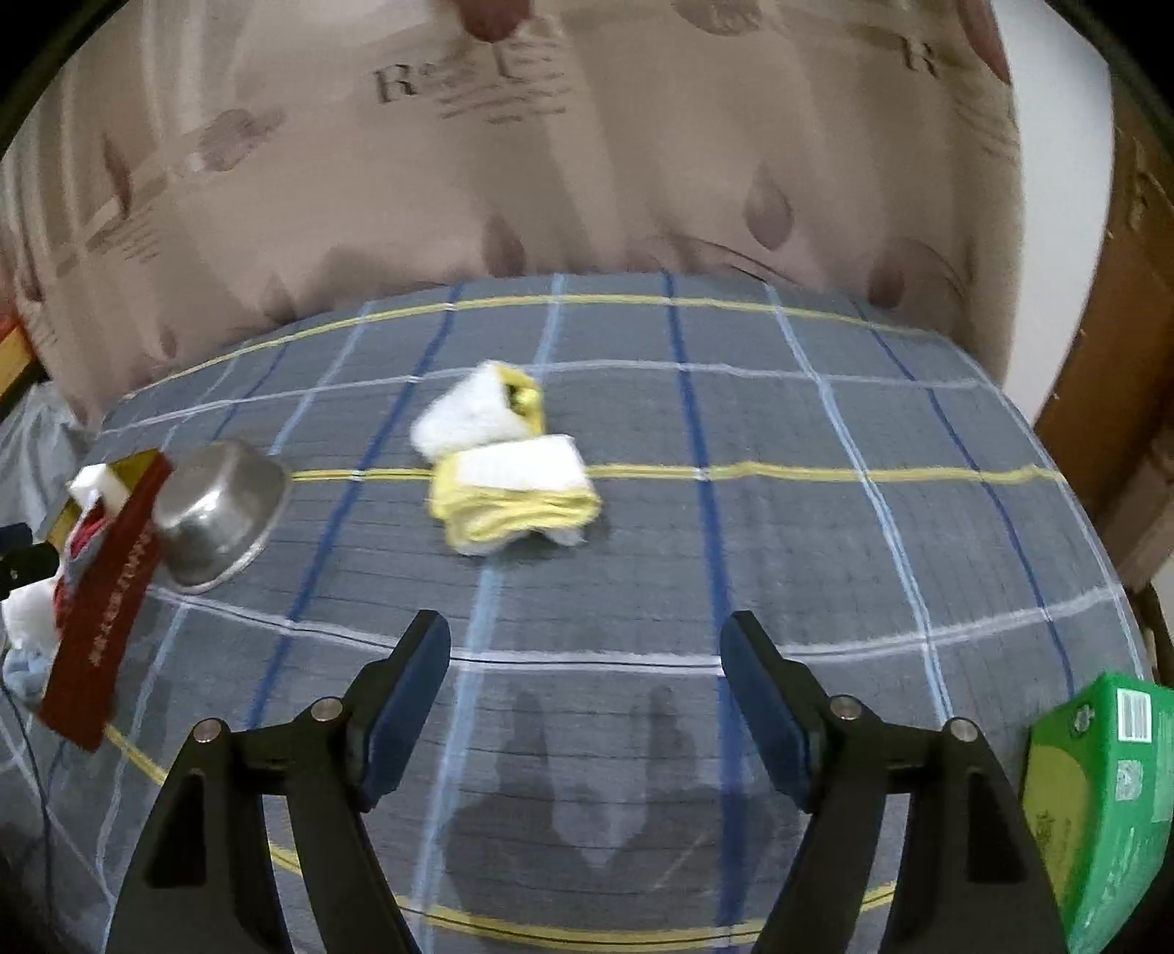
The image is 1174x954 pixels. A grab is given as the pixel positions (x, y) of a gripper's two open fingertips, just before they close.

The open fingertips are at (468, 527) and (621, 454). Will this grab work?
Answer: No

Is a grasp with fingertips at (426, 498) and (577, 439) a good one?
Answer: Yes

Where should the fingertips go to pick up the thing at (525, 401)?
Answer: [[423, 499], [584, 440]]

